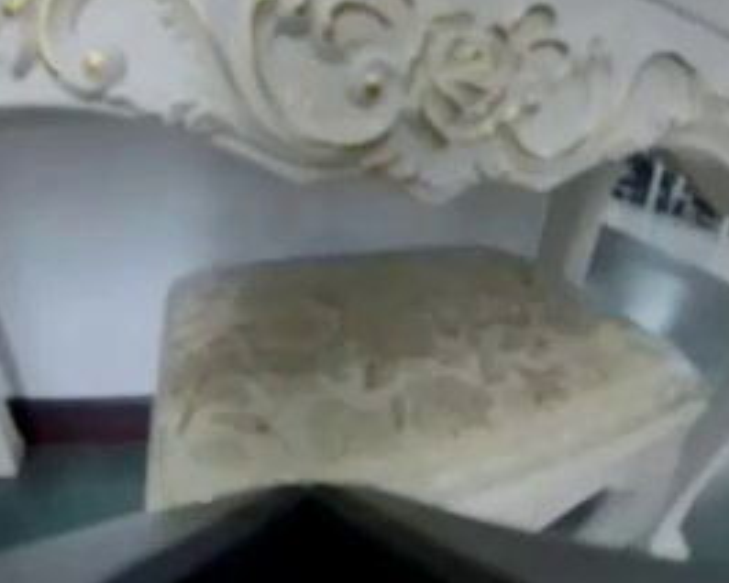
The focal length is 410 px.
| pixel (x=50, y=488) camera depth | 49.5 cm |
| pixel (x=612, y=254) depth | 198.0 cm |
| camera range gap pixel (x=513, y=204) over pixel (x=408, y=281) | 33.7 cm |
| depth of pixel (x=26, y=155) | 39.0 cm |
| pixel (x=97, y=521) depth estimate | 47.3 cm |
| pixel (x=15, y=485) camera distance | 47.4 cm |
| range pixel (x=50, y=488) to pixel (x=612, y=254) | 233.2 cm |
